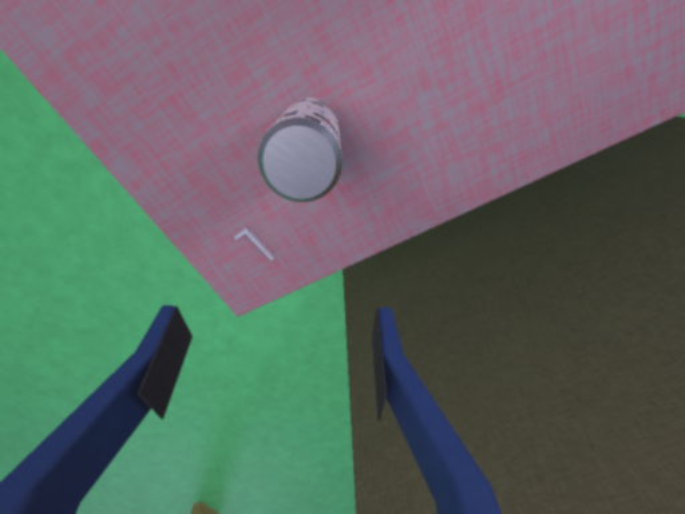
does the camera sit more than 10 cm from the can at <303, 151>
Yep
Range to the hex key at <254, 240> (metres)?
Its depth is about 0.378 m.
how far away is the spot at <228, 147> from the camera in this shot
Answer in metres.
The depth is 0.333 m.
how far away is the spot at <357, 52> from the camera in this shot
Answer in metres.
The depth is 0.297 m.
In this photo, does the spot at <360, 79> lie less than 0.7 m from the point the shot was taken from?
Yep
